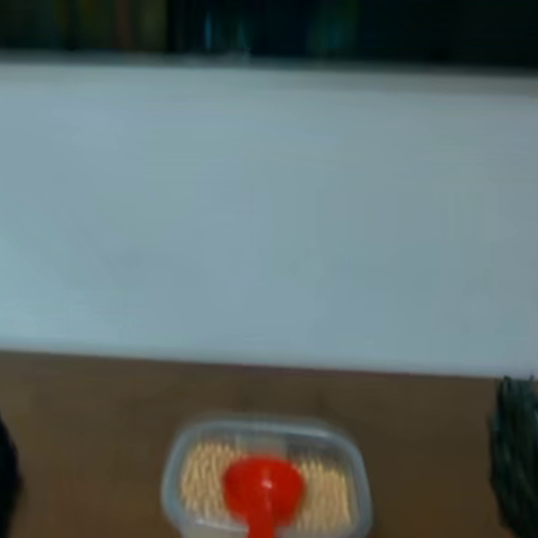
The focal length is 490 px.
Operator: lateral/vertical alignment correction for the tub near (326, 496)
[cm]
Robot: 7.1 cm to the right and 26.1 cm down
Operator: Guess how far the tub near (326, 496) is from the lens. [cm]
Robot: 39.1 cm
